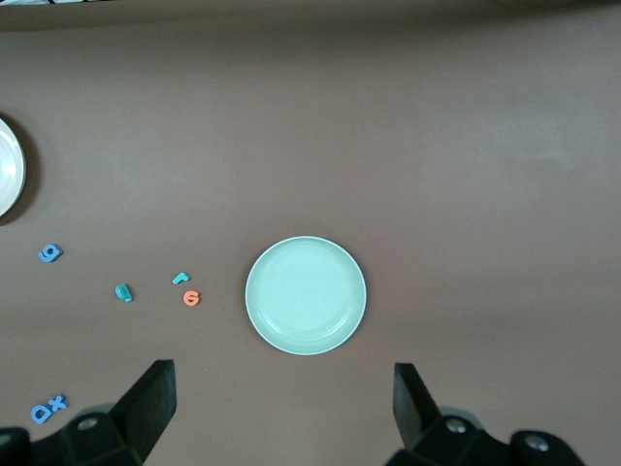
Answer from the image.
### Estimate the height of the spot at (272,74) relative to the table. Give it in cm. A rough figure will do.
It's 0 cm up.

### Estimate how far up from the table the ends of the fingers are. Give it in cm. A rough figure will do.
The drop is 47 cm.

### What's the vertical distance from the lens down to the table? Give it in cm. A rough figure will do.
The camera is at 63 cm.

